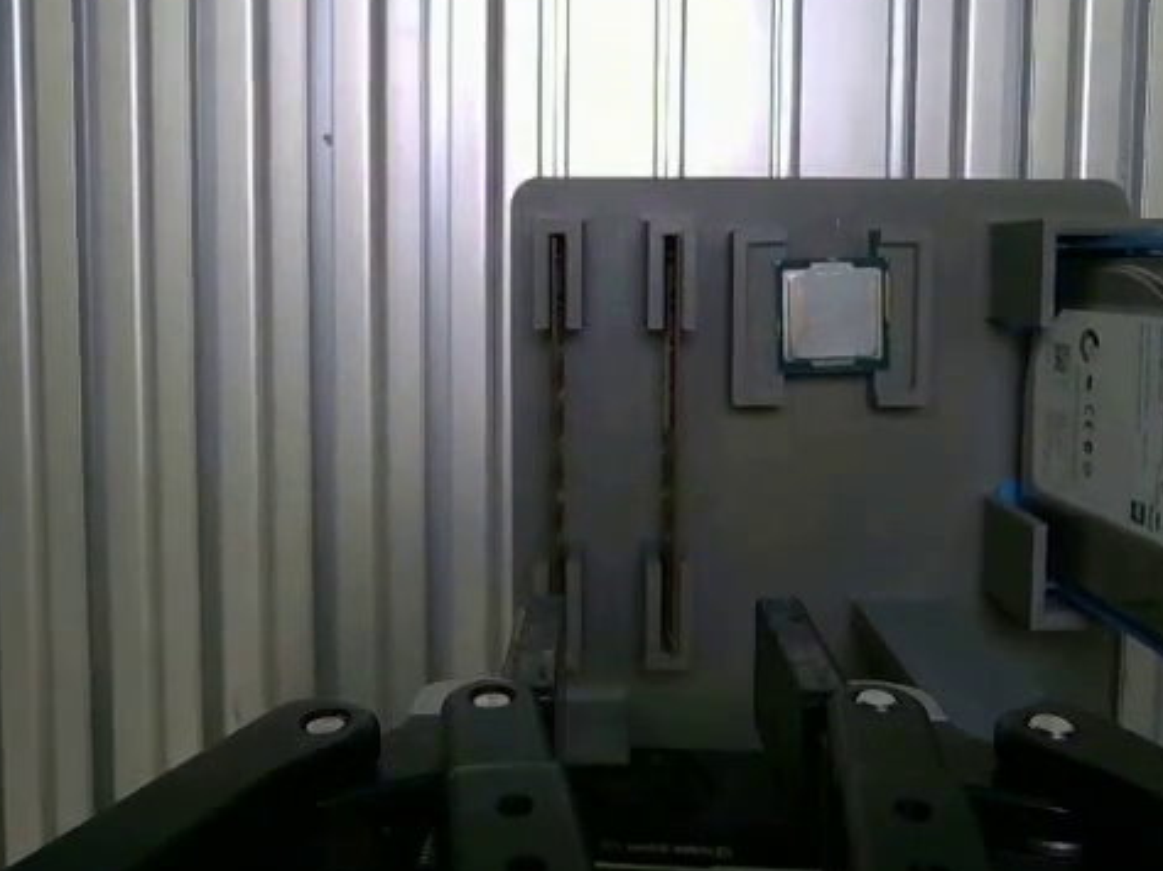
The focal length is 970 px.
Does the square silver processor chip near (832, 298) have a width smaller than 0.02 m? Answer: No.
Must the square silver processor chip near (832, 298) go left or right to be in the horizontal centre of the picture? Answer: left
